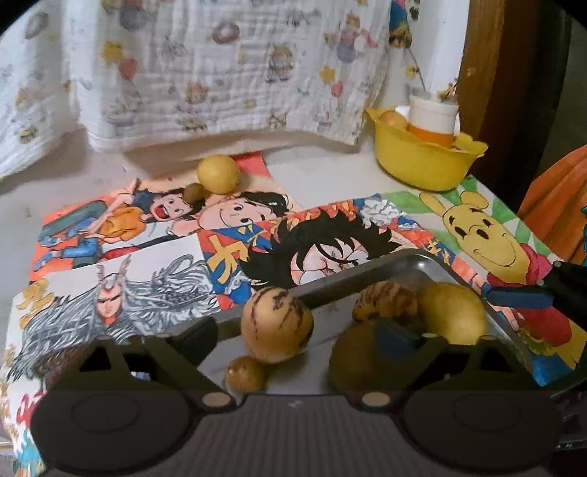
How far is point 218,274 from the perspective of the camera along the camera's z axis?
25.5 centimetres

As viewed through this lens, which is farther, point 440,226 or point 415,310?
point 440,226

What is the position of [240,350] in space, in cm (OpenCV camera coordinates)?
(-4.4, 7.6, 20.3)

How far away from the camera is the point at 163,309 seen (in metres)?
0.222

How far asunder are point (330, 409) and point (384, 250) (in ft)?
0.881

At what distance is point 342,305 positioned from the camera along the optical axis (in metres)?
0.243

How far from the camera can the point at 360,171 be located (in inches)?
17.53

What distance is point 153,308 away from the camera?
8.71 inches

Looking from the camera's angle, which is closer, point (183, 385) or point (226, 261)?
point (183, 385)

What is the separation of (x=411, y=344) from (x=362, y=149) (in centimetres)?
47.4

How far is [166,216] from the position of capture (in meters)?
0.324

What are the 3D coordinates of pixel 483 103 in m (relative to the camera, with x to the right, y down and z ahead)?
(0.358, -0.288, 0.366)

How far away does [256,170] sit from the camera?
41.2cm

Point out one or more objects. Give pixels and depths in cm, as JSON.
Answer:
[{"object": "metal tray", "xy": [367, 272], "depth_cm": 26.1}, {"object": "yellow bowl", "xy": [422, 161], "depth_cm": 36.1}, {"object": "small brown fruit", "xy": [194, 193], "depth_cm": 33.7}, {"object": "lemon", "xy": [218, 174], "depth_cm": 33.4}, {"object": "round striped melon", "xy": [277, 325], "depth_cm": 17.1}]

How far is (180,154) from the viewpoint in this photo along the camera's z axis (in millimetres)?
342

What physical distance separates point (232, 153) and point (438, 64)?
47.5 centimetres

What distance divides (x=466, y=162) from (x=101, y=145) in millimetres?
502

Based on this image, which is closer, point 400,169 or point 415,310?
point 415,310
